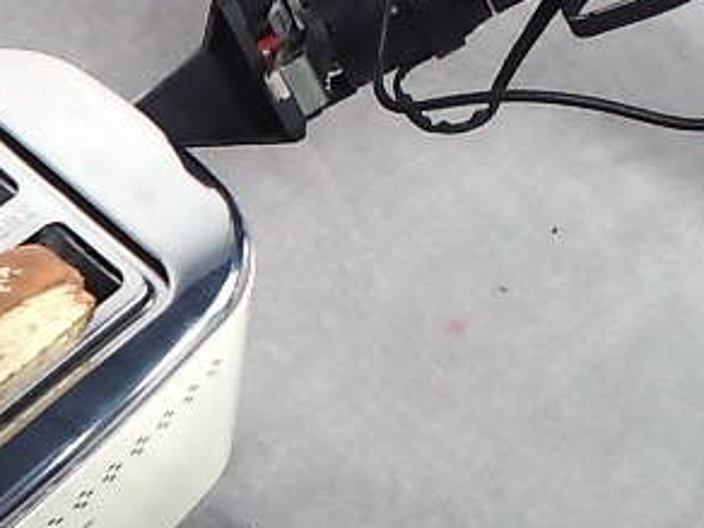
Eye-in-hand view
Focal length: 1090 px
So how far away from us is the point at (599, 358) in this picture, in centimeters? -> Roughly 58.6 cm.
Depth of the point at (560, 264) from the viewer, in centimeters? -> About 61.8 cm from the camera.
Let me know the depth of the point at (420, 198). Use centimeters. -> Somewhere near 63.2 cm.
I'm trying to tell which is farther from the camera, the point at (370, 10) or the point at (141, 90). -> The point at (141, 90) lies farther out.
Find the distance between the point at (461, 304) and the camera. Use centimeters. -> I'd estimate 59.5 cm.
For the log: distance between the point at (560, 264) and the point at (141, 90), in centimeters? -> It comes to 26.2 cm.
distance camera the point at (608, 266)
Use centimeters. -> About 62.1 cm.
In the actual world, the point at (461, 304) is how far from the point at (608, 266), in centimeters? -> About 8.9 cm, straight-line.
